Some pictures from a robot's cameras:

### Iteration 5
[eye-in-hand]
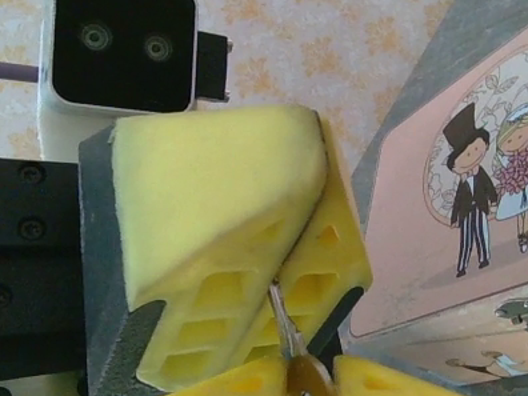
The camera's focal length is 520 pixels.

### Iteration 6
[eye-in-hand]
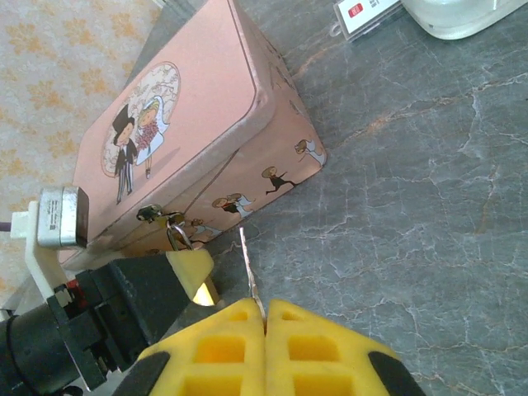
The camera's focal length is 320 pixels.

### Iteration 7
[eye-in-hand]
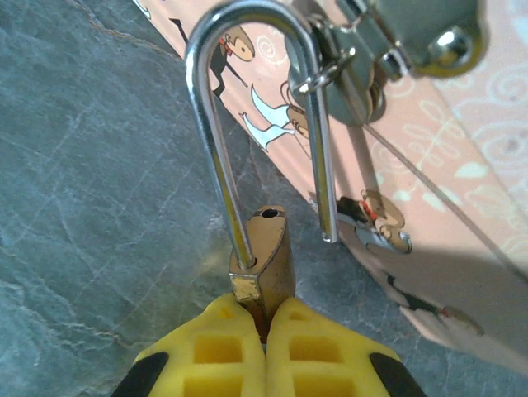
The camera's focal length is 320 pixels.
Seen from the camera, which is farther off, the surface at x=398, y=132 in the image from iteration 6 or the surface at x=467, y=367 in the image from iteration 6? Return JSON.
{"estimate": "surface at x=398, y=132 in the image from iteration 6"}
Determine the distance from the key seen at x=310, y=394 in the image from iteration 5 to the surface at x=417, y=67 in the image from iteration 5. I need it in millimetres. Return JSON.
{"estimate_mm": 601}
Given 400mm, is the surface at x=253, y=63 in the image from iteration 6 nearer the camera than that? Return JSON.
{"estimate": true}
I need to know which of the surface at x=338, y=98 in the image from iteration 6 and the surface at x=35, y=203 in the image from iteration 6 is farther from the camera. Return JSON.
{"estimate": "surface at x=338, y=98 in the image from iteration 6"}
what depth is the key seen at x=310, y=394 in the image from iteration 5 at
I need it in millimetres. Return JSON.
{"estimate_mm": 82}
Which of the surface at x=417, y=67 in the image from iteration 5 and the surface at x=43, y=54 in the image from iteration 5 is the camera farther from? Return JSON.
{"estimate": "surface at x=417, y=67 in the image from iteration 5"}
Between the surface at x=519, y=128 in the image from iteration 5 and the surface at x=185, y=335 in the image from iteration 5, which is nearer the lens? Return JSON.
{"estimate": "surface at x=185, y=335 in the image from iteration 5"}
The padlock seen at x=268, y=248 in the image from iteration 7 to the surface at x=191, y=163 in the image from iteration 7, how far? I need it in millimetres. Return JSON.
{"estimate_mm": 40}
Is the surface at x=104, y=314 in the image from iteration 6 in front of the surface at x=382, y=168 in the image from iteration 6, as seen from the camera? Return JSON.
{"estimate": true}
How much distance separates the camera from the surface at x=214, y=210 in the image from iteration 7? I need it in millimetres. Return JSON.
{"estimate_mm": 106}
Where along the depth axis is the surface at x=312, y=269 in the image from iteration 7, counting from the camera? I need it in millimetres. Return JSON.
{"estimate_mm": 118}
